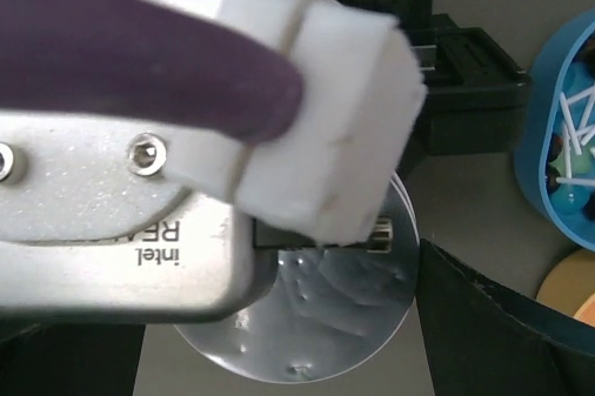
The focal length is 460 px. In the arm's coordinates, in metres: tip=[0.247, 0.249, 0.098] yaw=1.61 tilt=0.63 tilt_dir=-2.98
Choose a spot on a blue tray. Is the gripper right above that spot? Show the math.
Blue tray: pixel (555, 74)
Where the gripper would land: (287, 251)
Offset right in the image ≈ 0.097 m
Offset up in the image ≈ 0.056 m
Image right, in the arm's axes = (cos(yaw), sin(yaw)) = (cos(1.61), sin(1.61)) = (-0.039, 0.999)
Image up, in the arm's axes = (-sin(yaw), cos(yaw)) = (-0.999, -0.039)
Move = offset right × image right + offset up × image up = 0.097 × (-0.039, 0.999) + 0.056 × (-0.999, -0.039) = (-0.060, 0.095) m
New position = tip + move = (0.247, 0.249) + (-0.060, 0.095) = (0.187, 0.344) m
Length of the move = √((-0.060)² + 0.095²) = 0.112 m
Lined up (within 0.02 m)? 0.112 ≥ 0.02, so no
